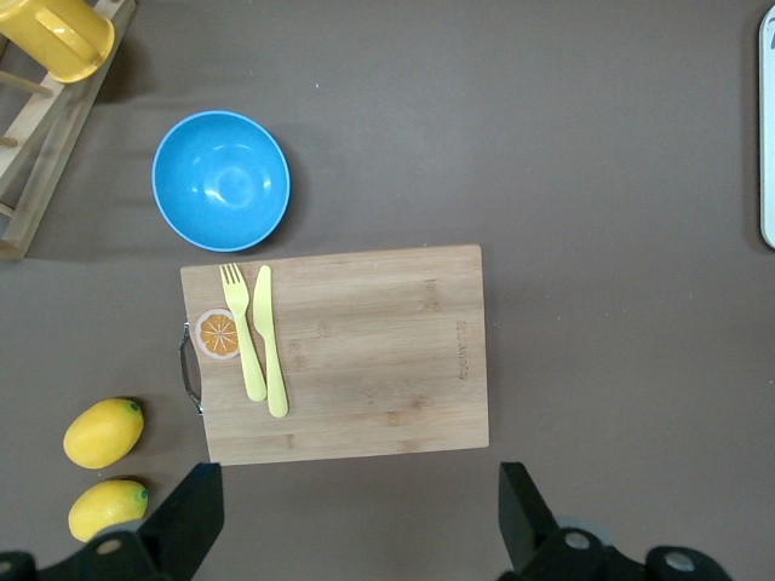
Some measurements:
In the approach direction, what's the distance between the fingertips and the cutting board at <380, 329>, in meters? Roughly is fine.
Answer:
0.36
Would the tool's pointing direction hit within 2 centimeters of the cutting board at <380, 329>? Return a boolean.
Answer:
True
